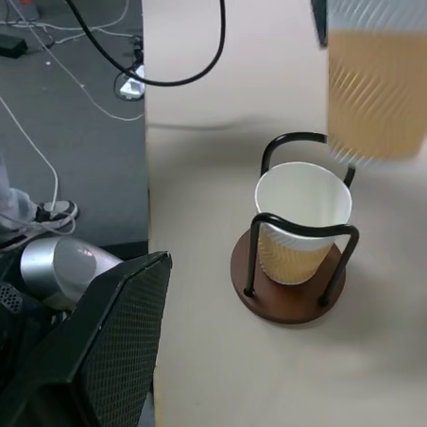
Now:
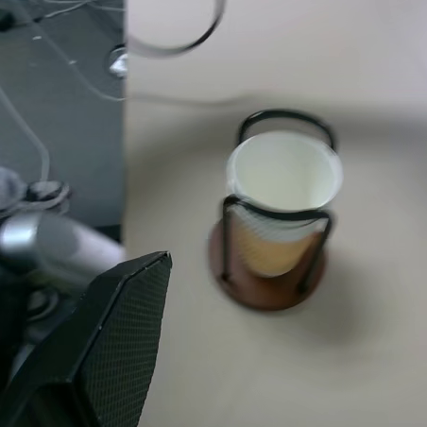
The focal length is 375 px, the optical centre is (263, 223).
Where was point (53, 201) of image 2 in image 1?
[62, 221]
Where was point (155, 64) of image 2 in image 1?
[173, 89]
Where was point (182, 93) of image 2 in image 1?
[200, 116]
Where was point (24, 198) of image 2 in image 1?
[34, 219]
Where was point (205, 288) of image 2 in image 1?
[230, 303]
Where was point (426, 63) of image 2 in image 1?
out of view
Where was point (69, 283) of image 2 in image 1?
hidden
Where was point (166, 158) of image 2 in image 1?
[187, 178]
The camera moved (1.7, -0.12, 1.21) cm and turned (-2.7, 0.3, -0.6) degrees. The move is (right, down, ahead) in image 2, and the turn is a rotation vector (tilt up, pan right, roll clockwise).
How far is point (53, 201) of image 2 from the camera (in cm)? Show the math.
Match in image 1: (62, 221)
Lens distortion: small
Without the rotation = (62, 221) rotated by (2.7, -0.3, 0.6) degrees = (59, 201)
Shift in x = 59 - 53 = 6 px, too small to triangulate
Depth by eye ≈ 113.8 cm
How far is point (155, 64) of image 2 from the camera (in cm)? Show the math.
Match in image 1: (173, 89)
Lens distortion: small
Without the rotation = (173, 89) rotated by (2.7, -0.3, 0.6) degrees = (171, 68)
Shift in x = 171 - 155 = 16 px
Pixels from centre = 171 - 263 = -92 px
Depth = (focal length · move right - pixels from centre · move ahead) / shift = (375 · 1.7 - (-92) · 1.21) / 16 = (637.5 - (-111.32)) / 16 = 748.82 / 16 = 46.8 cm
